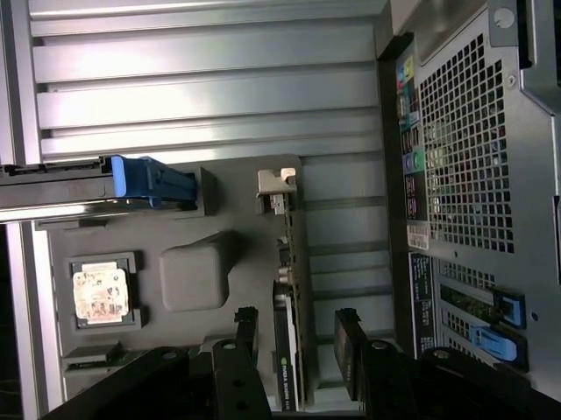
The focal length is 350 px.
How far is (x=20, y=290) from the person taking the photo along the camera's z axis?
11.74 inches

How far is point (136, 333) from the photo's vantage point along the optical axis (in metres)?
0.292

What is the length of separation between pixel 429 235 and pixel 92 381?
0.981ft

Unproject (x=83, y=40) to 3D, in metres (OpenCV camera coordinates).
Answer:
(-0.170, -0.151, 0.296)

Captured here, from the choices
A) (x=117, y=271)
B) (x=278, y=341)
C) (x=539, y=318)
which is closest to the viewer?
(x=539, y=318)

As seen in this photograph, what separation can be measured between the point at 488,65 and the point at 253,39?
0.196 meters

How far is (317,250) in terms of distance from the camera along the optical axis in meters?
0.303

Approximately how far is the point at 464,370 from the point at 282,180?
0.113m

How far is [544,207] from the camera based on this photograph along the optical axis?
14.0 cm

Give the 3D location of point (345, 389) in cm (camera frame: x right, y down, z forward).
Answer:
(5.9, 15.7, 30.6)

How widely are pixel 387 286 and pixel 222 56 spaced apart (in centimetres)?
24.7

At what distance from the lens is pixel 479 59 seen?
0.571 ft

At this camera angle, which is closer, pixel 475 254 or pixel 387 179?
pixel 475 254

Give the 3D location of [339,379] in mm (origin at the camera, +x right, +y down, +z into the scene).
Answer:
(53, 147, 305)

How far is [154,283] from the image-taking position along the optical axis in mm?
293

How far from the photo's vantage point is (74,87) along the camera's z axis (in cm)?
29.8

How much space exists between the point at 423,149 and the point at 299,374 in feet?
0.583

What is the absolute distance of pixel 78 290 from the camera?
0.276 meters

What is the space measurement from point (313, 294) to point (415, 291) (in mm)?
86

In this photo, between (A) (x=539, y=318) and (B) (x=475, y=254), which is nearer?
(A) (x=539, y=318)

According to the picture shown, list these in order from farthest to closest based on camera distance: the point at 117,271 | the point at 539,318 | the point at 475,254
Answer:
1. the point at 117,271
2. the point at 475,254
3. the point at 539,318

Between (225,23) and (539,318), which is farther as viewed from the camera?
(225,23)

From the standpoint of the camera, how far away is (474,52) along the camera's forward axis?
0.580ft
